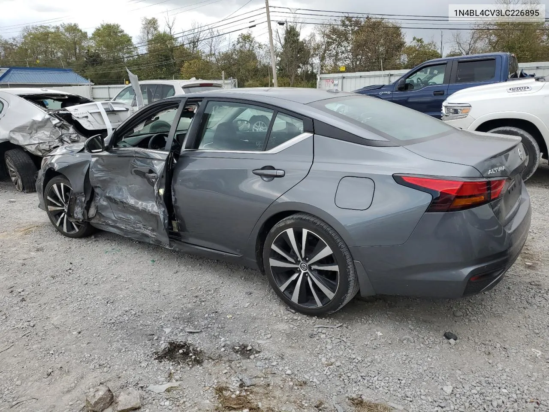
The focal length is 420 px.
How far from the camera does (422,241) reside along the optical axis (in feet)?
7.93

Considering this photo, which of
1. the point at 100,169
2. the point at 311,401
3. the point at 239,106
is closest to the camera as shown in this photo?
the point at 311,401

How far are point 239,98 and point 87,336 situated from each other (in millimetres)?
2059

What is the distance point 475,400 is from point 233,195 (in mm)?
1986

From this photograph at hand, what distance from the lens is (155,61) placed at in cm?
5947

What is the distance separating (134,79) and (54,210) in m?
1.84

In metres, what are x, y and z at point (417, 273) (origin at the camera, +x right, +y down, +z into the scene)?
(0.85, 0.40, 2.50)

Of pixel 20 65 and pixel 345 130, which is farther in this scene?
pixel 20 65

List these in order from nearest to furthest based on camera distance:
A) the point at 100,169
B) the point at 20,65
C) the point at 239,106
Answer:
1. the point at 239,106
2. the point at 100,169
3. the point at 20,65

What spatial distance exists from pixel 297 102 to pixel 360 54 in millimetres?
41602

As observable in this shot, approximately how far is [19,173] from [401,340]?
6867 millimetres

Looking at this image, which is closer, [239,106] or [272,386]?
[272,386]

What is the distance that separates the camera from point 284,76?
43469 millimetres

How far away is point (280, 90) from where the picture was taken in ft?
11.5

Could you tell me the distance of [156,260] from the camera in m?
4.17

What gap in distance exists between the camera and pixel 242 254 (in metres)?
3.27

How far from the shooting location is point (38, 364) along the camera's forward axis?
261 centimetres

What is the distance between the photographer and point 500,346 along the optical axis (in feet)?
8.59

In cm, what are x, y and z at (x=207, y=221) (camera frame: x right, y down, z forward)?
(-53, 12, 338)

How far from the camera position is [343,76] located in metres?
24.1

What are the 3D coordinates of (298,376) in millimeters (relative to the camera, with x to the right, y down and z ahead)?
(140, 988, 2445)

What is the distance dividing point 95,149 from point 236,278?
6.43 ft

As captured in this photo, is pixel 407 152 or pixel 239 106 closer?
pixel 407 152
